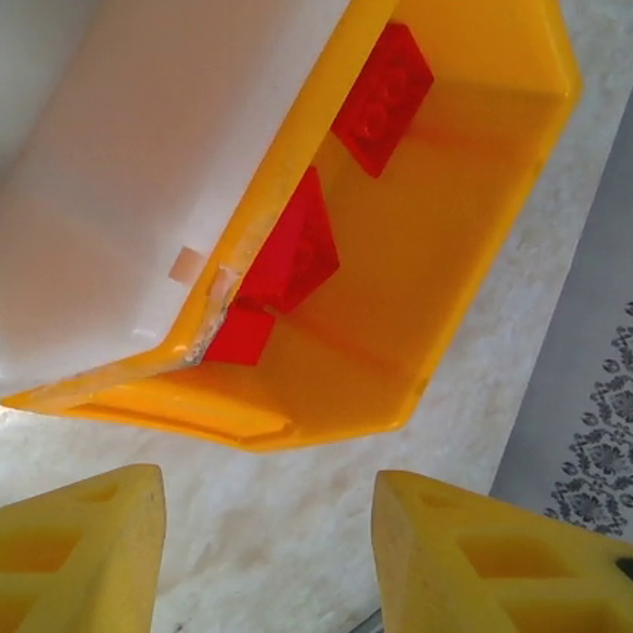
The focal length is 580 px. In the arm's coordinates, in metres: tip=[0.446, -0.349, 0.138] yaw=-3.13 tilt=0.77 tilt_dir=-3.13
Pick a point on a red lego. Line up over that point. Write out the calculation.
Red lego: pixel (395, 79)
Going straight down, the gripper lands at: (125, 379)
Gap right in the image ≈ 0.139 m
Gap up in the image ≈ 0.045 m
Image right, in the arm's axes = (cos(yaw), sin(yaw)) = (cos(-3.13), sin(-3.13)) = (-1.000, -0.012)
Image up, in the arm's axes = (-sin(yaw), cos(yaw)) = (0.012, -1.000)
Move = gap right · image right + gap up · image up = 0.139 · (-1.000, -0.012) + 0.045 · (0.012, -1.000) = (-0.138, -0.047) m
Goal = tip + move = (0.446, -0.349) + (-0.138, -0.047) = (0.308, -0.396) m
Length of the move = √((-0.138)² + (-0.047)²) = 0.146 m
Lined up before moving (within 0.02 m)? 0.146 ≥ 0.02, so no
